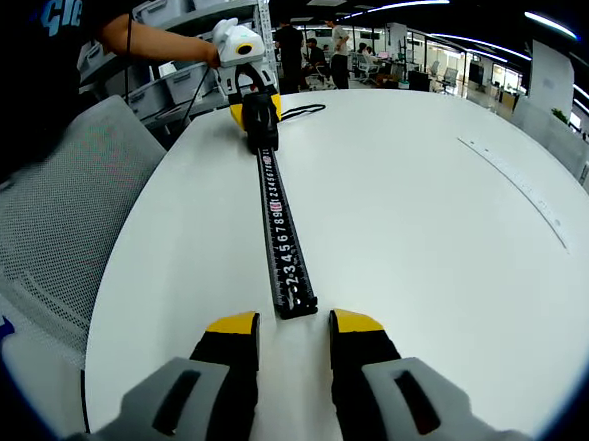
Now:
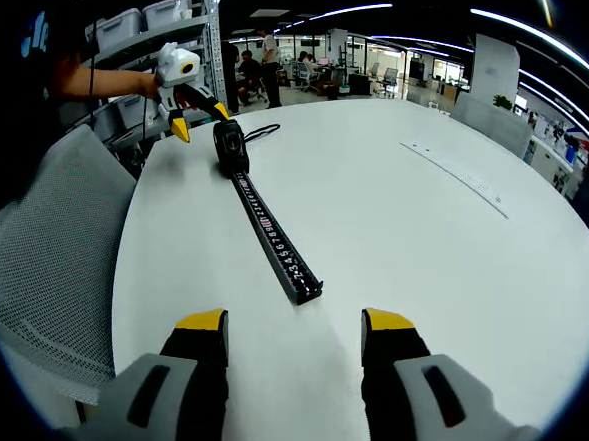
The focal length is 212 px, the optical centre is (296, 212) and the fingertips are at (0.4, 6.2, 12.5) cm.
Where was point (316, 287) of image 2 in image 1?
[309, 302]
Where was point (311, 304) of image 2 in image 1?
[300, 320]
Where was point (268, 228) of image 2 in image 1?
[276, 213]
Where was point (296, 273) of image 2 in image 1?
[291, 277]
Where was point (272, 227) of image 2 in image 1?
[282, 213]
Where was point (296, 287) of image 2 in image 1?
[283, 297]
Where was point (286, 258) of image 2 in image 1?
[285, 254]
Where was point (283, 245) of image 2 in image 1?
[287, 237]
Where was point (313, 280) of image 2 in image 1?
[308, 291]
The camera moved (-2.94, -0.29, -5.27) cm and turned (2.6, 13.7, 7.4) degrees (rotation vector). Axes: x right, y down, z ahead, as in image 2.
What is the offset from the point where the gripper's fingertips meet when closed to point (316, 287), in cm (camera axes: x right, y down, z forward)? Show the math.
Match in image 1: (309, 302)
Lens distortion: small
Corrected for the turn = (309, 302) rotated by (-2.6, -13.7, -7.4) degrees = (270, 315)
Shift in x = 270 - 316 = -46 px
Pixels from centre = 270 - 296 = -26 px
Depth = (focal length * move right - pixels from centre * move ahead) / shift = (212 * (-2.94) - (-26) * (-5.27)) / (-46) = (-623.28 - 137.02) / (-46) = -760.3 / (-46) = 16.5 cm
Right of the camera ~ 1.6 cm
Down from the camera ~ 6.1 cm
From the fingertips = (right, down, depth) - fingertips = (1.6, 6.1, 16.5) - (0.4, 6.2, 12.5) = (1.2, -0.1, 4.0) cm
Between the fingers? no
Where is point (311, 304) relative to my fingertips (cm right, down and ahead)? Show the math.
Match in image 1: (300, 320)
Lens distortion: small
Corrected for the turn = (300, 320) rotated by (-2.6, -13.7, -7.4) degrees = (263, 336)
Shift in x = 263 - 311 = -48 px
Pixels from centre = 263 - 296 = -33 px
Depth = (focal length * move right - pixels from centre * move ahead) / shift = (212 * (-2.94) - (-33) * (-5.27)) / (-48) = (-623.28 - 173.91) / (-48) = -797.19 / (-48) = 16.6 cm
Right of the camera ~ 1.2 cm
Down from the camera ~ 7.7 cm
From the fingertips = (right, down, depth) - fingertips = (1.2, 7.7, 16.6) - (0.4, 6.2, 12.5) = (0.8, 1.5, 4.1) cm
Between the fingers? no
